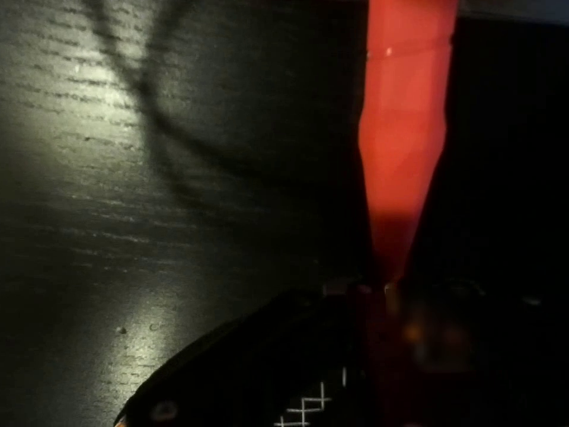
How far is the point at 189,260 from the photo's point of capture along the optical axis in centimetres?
17.9

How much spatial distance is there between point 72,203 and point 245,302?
7.8 cm

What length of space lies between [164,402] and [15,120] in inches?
4.92

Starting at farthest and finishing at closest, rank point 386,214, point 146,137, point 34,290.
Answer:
point 34,290
point 146,137
point 386,214

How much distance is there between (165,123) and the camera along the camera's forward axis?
157 millimetres

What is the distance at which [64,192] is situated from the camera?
170mm

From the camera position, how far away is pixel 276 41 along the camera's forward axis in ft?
0.474

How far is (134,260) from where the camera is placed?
180mm

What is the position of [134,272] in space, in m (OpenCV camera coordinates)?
(-0.061, 0.024, 0.182)

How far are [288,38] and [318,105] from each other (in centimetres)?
2.4

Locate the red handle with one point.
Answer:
(403, 130)

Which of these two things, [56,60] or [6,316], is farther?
[6,316]

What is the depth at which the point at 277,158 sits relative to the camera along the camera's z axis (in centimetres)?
16.0

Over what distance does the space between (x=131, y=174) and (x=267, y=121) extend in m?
0.055

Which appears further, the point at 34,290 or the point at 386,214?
the point at 34,290

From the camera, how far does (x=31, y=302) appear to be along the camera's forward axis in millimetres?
191

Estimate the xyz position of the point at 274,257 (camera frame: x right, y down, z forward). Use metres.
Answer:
(-0.004, 0.018, 0.176)

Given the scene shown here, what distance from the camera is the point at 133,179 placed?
16.6cm
